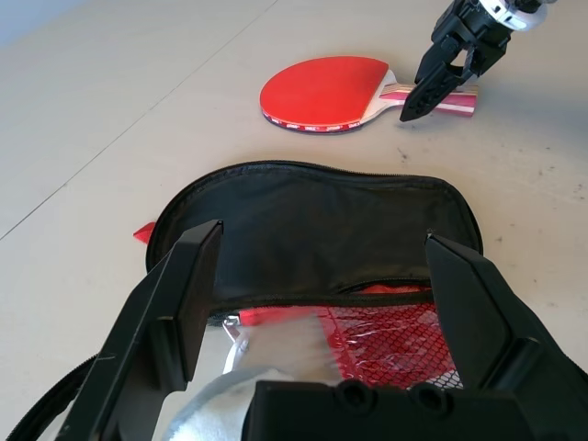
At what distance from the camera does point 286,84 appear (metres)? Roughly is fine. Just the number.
0.45

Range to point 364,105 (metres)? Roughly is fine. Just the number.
0.40

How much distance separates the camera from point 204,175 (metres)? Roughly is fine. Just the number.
0.38

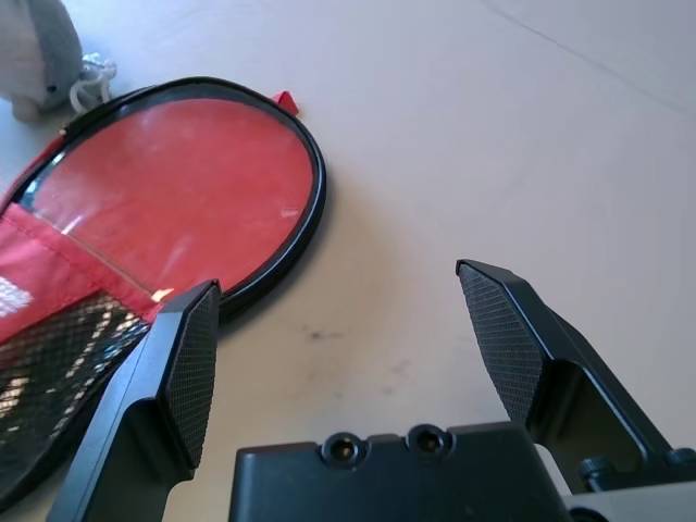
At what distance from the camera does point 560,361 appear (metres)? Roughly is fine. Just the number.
0.08

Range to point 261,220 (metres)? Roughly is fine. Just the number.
0.25

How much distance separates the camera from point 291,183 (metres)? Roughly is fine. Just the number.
0.26

